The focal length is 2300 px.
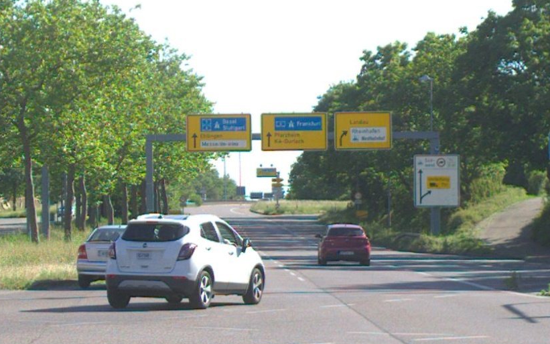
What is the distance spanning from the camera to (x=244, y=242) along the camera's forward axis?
4078 centimetres

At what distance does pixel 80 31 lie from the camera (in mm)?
79855

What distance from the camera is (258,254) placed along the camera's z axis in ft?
135

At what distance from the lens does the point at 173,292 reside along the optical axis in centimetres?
3912

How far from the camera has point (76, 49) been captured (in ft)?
261

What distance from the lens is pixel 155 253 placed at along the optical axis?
39.0m
